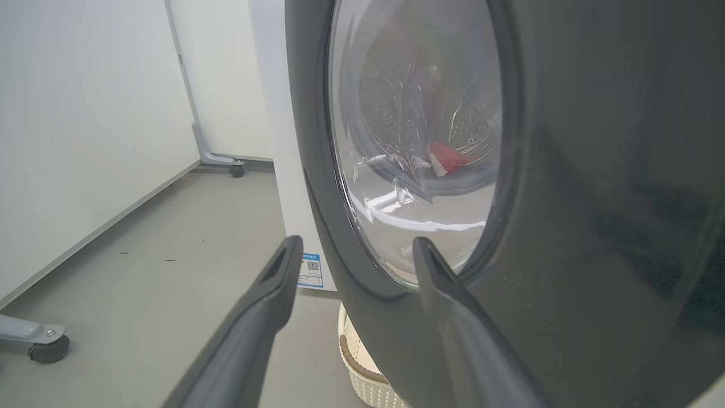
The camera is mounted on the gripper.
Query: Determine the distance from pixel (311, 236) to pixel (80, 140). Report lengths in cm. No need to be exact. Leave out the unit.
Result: 68
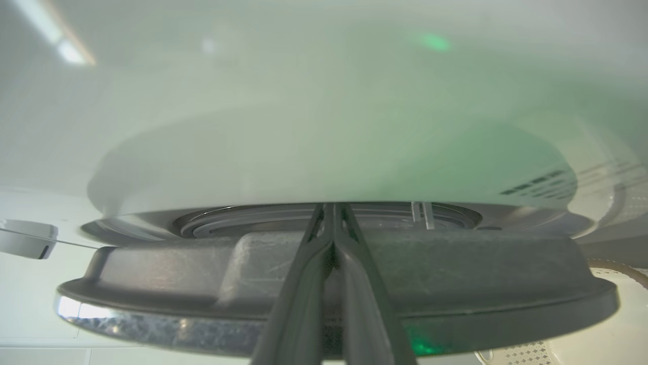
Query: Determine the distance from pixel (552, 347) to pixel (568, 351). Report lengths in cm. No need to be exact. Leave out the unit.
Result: 2
